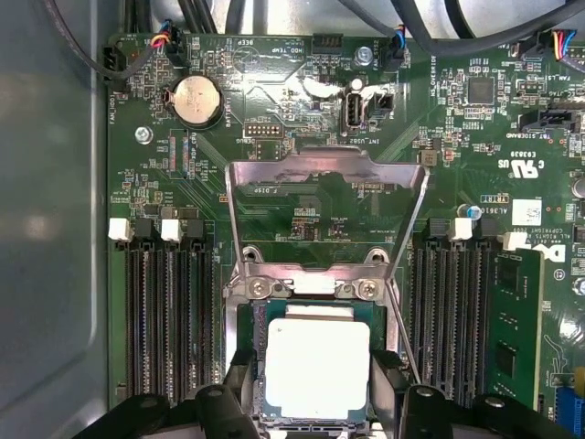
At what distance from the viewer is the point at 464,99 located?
6.26 inches

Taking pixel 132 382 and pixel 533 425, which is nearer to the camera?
pixel 533 425

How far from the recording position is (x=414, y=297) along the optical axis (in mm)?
161

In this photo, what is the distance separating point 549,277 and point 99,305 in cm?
20.1

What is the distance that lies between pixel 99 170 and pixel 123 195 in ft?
0.05

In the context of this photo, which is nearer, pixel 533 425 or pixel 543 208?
pixel 533 425

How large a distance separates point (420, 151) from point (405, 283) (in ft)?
0.19

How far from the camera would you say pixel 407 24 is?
0.13 m

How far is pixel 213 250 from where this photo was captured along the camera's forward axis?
0.16m

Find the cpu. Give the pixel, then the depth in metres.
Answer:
[317,365], 0.145 metres

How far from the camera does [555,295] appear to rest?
162 millimetres

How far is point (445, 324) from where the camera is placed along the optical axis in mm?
160

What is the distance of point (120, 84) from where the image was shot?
155mm

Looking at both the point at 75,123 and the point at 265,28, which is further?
the point at 265,28

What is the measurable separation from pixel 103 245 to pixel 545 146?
0.657 feet

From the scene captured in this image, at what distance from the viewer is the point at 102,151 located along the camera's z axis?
157 mm

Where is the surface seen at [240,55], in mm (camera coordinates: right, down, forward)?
(-22, -74, 158)

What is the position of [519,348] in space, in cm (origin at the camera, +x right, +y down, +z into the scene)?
(8.8, 4.8, 13.8)
